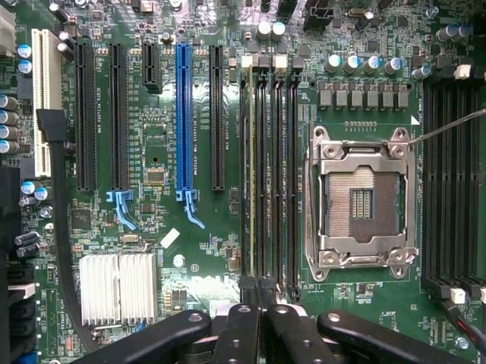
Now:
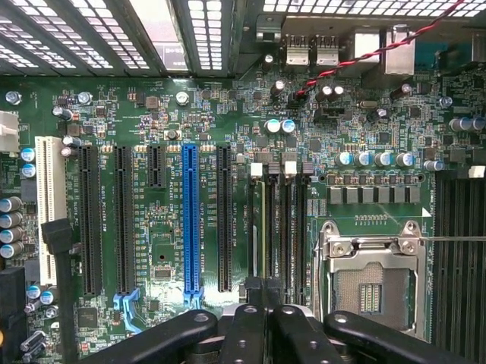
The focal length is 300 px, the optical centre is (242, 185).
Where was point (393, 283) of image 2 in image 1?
[384, 188]
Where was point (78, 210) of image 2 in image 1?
[73, 111]
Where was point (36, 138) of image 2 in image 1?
[33, 31]
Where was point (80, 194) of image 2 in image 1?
[75, 93]
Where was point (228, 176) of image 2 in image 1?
[221, 75]
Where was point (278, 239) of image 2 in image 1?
[269, 143]
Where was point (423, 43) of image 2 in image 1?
out of view
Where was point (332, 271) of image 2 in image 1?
[323, 172]
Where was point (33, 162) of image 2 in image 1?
[30, 58]
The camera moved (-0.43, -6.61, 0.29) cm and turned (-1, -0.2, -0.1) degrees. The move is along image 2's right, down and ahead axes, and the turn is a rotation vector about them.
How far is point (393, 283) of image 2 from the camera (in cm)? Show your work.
Same point in image 1: (384, 188)
Lens distortion: small
With the camera's turn undone = (384, 188) rotated by (1, 0.2, 0.1) degrees = (385, 183)
Disparity in y = 183 - 283 = -100 px
Pixels from centre = 183 - 185 = -2 px
Depth = (focal length × move down - pixels from centre × move ahead) / disparity = (300 × (-6.61) - (-2) × 0.29) / (-100) = (-1983 - (-0.58)) / (-100) = -1982.42 / (-100) = 19.8 cm
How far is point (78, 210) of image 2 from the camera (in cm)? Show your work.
Same point in image 1: (73, 111)
Lens distortion: small
With the camera's turn undone = (73, 111) rotated by (1, 0.2, 0.1) degrees = (74, 105)
Disparity in y = 105 - 210 = -105 px
Pixels from centre = 105 - 185 = -80 px
Depth = (focal length × move down - pixels from centre × move ahead) / disparity = (300 × (-6.61) - (-80) × 0.29) / (-105) = (-1983 - (-23.2)) / (-105) = -1959.8 / (-105) = 18.7 cm
